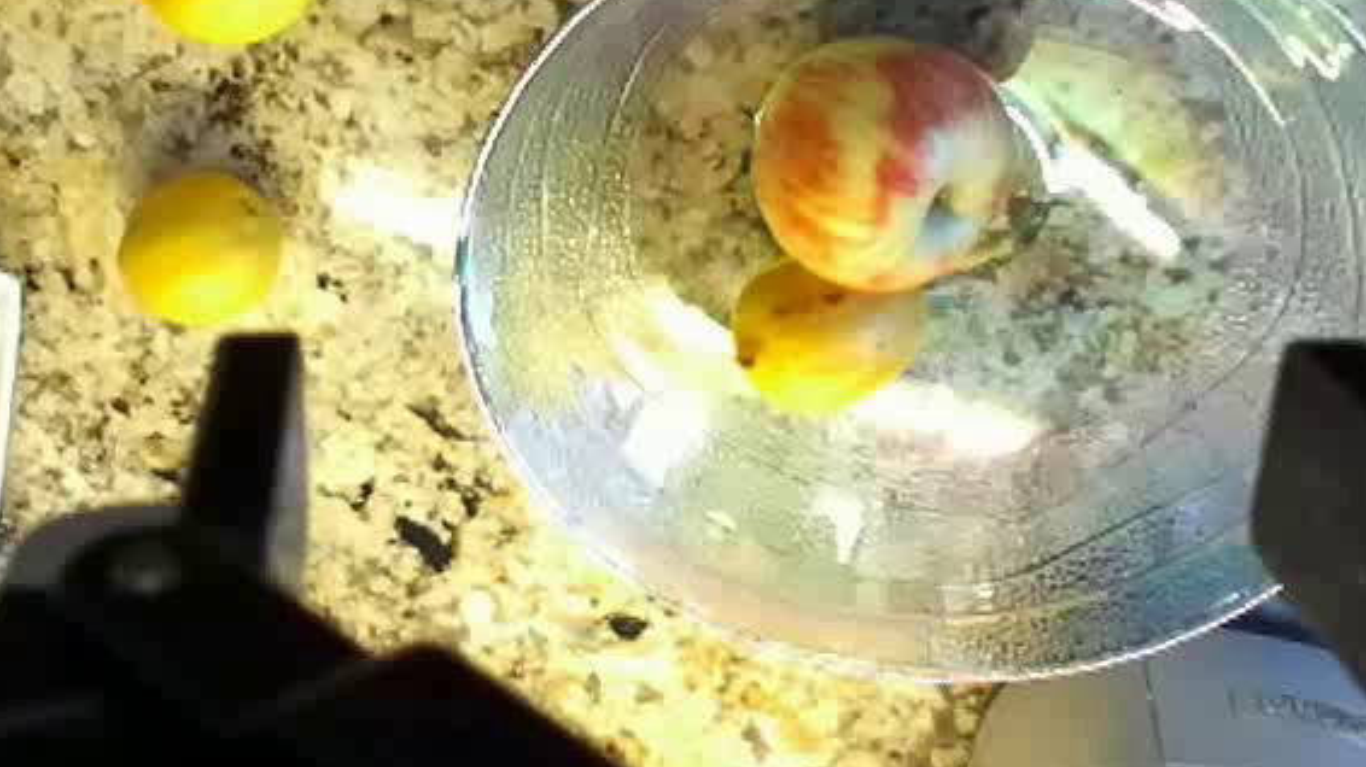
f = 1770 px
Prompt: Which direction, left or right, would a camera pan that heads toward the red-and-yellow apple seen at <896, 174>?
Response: right

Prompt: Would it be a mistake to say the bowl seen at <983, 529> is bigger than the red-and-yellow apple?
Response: no

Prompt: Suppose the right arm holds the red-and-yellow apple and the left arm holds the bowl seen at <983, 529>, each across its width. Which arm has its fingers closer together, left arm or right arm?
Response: right arm

